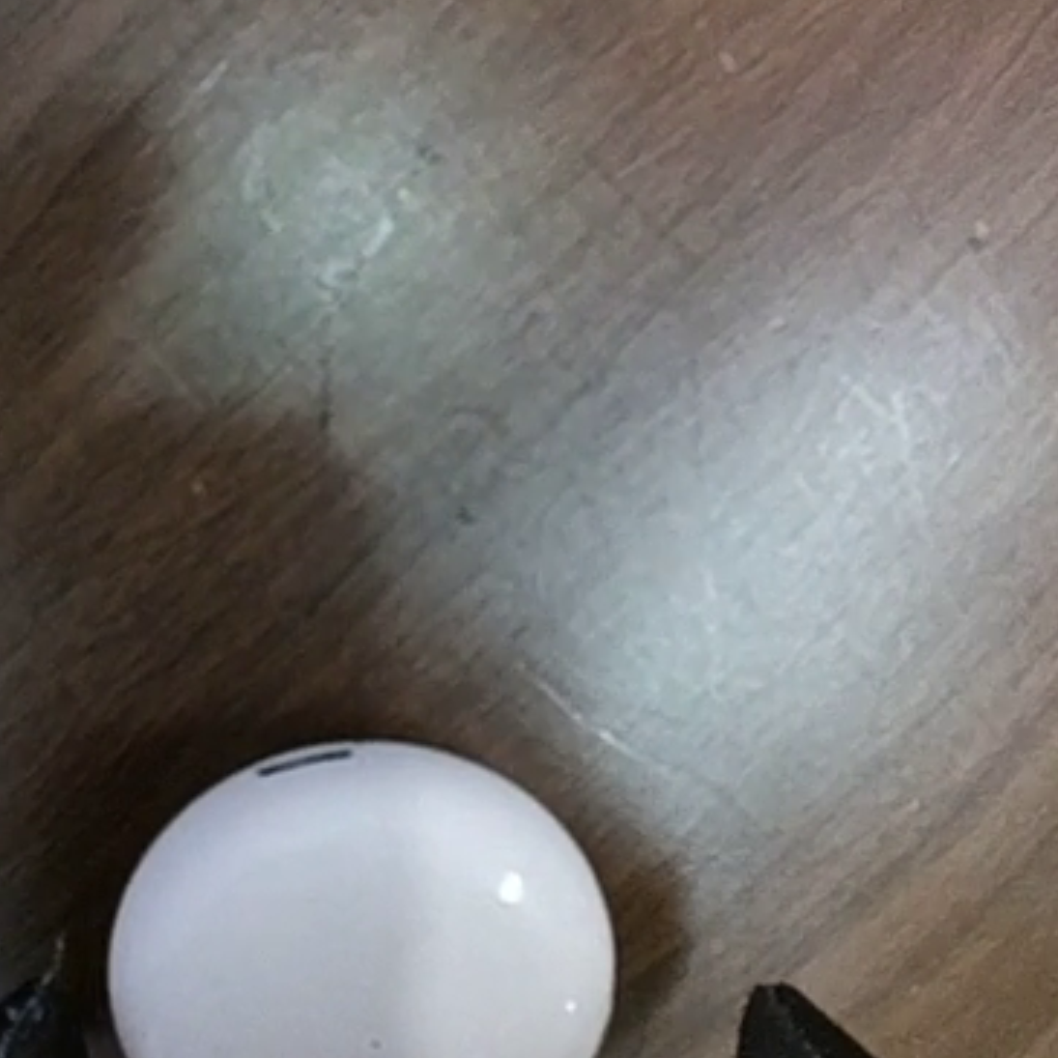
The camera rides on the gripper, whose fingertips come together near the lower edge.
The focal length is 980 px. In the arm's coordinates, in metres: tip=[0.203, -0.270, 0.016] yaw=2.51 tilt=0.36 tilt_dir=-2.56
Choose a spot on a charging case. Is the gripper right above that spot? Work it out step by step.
Charging case: at (363, 937)
Spot straight below the gripper: (409, 1045)
Gap right in the image ≈ -0.006 m
Gap up in the image ≈ 0.019 m
Image right, in the arm's axes = (cos(yaw), sin(yaw)) = (cos(2.51), sin(2.51)) = (-0.807, 0.590)
Image up, in the arm's axes = (-sin(yaw), cos(yaw)) = (-0.590, -0.807)
Move = gap right · image right + gap up · image up = -0.006 · (-0.807, 0.590) + 0.019 · (-0.590, -0.807) = (-0.006, -0.019) m
New position = tip + move = (0.203, -0.270) + (-0.006, -0.019) = (0.197, -0.289) m
Length of the move = √((-0.006)² + (-0.019)²) = 0.01992 m
Lined up (within 0.02 m)? 0.01992 < 0.02, so yes
